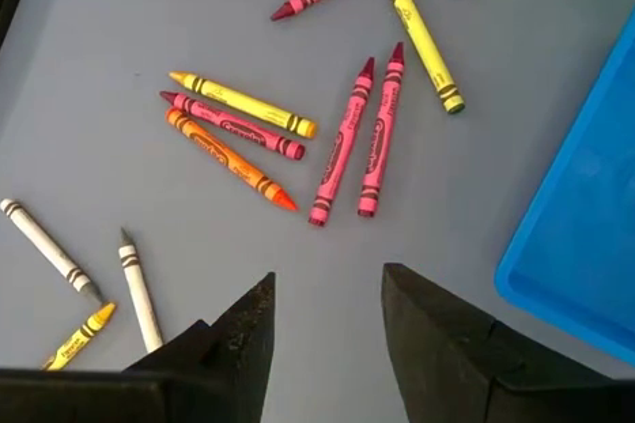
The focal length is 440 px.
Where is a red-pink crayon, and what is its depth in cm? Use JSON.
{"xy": [335, 169], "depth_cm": 22.2}
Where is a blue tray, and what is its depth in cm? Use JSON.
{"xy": [604, 267], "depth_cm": 19.5}
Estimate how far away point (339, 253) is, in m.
0.224
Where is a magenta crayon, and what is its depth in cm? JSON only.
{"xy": [380, 144], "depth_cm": 21.9}
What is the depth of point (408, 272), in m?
0.101
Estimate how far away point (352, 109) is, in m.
0.224
